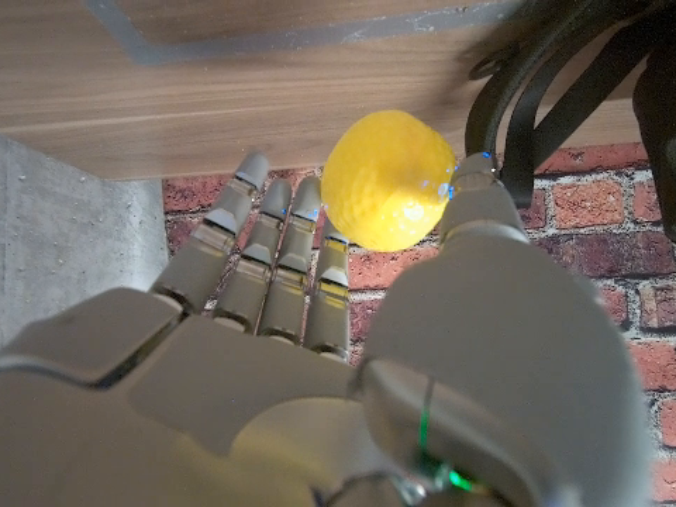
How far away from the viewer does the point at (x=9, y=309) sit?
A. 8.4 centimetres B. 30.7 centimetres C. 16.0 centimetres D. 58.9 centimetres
B
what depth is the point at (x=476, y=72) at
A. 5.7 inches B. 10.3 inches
B
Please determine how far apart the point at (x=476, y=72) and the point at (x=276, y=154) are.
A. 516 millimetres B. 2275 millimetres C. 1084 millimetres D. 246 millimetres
D
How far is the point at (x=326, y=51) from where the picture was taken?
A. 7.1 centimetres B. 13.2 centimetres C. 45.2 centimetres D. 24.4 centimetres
D
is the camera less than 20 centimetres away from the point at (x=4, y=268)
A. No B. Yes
A
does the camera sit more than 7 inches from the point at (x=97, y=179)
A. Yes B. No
A
